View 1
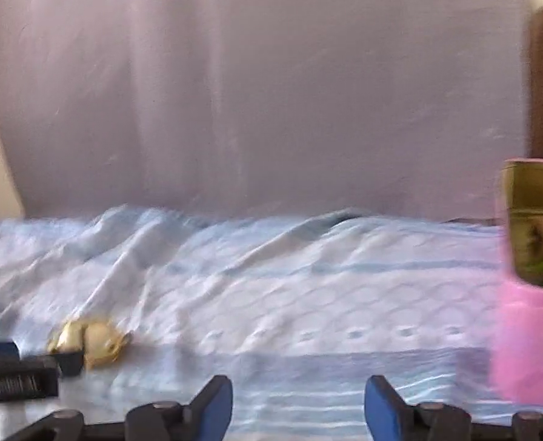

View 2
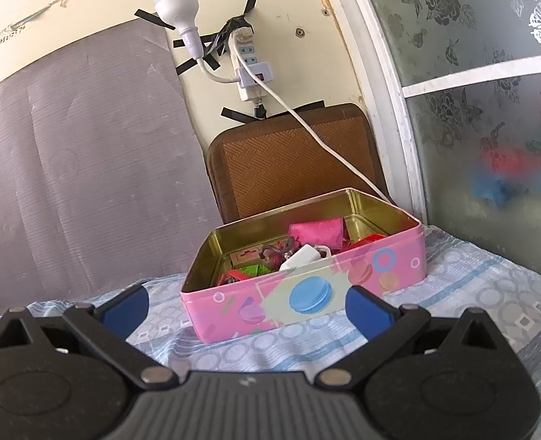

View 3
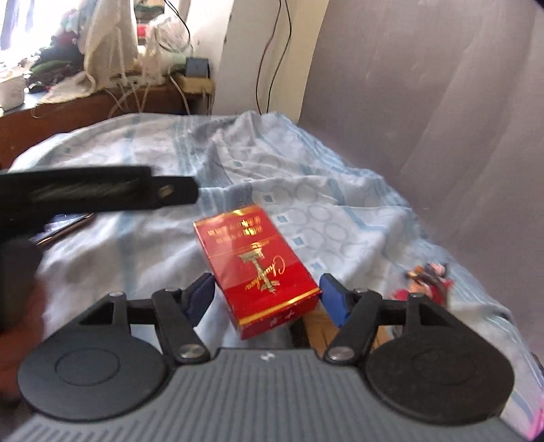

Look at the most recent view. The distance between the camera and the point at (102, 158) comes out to 29.2 cm.
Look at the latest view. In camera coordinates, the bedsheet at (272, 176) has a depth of 33.5 cm.
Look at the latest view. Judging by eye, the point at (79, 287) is 15.2 cm from the camera.
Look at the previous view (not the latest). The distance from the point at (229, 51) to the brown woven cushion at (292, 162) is 26.6 cm.
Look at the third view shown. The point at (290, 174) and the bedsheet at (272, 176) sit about 3.5 cm from each other.
